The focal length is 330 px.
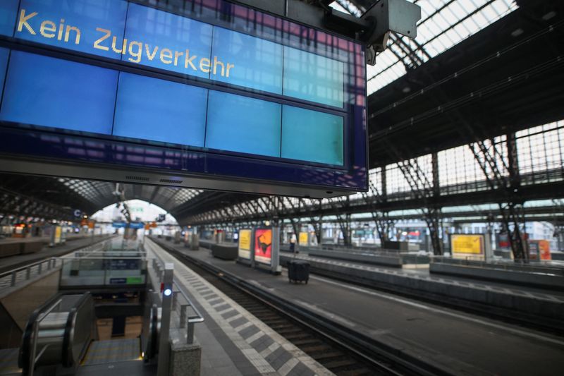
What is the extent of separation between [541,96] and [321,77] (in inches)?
1126

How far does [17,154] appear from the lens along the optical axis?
325 centimetres

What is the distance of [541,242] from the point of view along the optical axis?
31.2m

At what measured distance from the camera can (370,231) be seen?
7338 centimetres

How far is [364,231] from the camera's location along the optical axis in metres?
73.5

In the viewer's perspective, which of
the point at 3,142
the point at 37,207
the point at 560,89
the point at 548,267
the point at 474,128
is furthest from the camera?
the point at 37,207

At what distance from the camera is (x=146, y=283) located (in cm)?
1858

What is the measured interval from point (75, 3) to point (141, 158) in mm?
1861

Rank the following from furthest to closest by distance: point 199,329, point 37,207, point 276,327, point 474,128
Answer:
point 37,207, point 474,128, point 276,327, point 199,329

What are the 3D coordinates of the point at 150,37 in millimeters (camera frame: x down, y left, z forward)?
(-1833, 1598, 3969)

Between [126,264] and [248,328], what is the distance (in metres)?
11.2

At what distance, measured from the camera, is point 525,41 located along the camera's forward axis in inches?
720

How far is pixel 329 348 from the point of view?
370 inches

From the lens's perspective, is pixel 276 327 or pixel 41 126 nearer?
pixel 41 126

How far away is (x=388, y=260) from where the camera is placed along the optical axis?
95.0ft

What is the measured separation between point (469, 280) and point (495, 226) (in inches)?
1461

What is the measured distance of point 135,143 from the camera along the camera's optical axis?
3.69m

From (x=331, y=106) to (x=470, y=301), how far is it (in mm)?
15168

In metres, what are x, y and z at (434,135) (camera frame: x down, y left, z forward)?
(-5.61, -16.40, 35.09)

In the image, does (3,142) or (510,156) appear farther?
(510,156)

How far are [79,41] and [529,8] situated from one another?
898 inches

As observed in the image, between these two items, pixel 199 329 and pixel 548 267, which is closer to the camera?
pixel 199 329

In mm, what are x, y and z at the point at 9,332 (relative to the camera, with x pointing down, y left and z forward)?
(5062, 9543, 11438)
